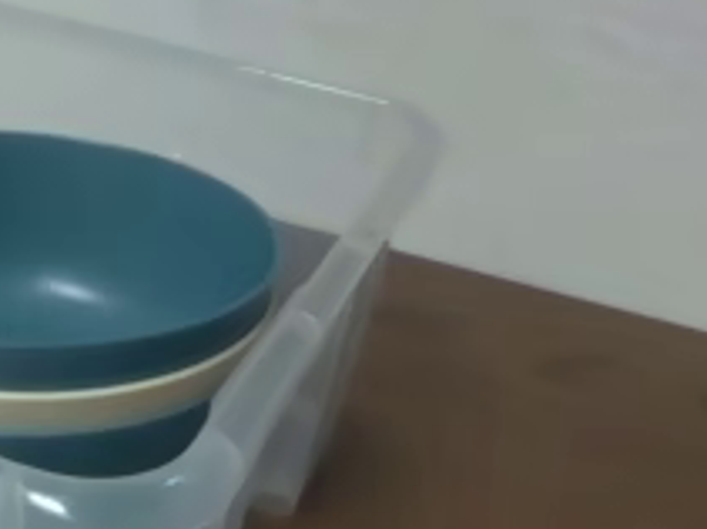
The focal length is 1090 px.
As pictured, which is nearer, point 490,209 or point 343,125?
point 343,125

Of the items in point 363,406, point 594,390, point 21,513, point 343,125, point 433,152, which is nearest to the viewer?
point 21,513

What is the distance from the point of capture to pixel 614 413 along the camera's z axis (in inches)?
19.95

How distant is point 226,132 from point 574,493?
20.2 cm

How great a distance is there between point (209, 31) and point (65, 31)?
18.4 cm

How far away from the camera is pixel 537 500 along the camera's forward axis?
1.418ft

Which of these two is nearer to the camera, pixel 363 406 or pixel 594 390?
pixel 363 406

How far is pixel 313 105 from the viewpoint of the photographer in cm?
41.6

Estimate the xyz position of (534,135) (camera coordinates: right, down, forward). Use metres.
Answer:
(0.097, -0.068, 0.592)

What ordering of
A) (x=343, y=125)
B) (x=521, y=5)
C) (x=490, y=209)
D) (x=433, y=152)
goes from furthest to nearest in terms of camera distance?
1. (x=490, y=209)
2. (x=521, y=5)
3. (x=343, y=125)
4. (x=433, y=152)

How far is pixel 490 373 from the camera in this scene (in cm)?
52.1

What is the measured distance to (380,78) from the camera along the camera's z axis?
60.0 centimetres

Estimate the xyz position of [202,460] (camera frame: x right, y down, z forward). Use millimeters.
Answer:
(-26, 34, 186)

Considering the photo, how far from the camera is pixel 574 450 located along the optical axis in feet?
1.549

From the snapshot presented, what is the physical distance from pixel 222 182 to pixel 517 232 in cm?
26.2

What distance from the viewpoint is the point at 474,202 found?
0.614m

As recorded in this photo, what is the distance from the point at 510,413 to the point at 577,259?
150 millimetres

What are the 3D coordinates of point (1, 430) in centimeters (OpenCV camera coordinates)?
(-9.1, 4.3, 28.0)

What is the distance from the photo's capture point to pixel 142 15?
617 millimetres

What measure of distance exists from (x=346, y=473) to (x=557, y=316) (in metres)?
0.210

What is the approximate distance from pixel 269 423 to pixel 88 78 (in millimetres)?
270

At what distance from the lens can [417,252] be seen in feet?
2.095

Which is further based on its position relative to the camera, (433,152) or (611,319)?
(611,319)
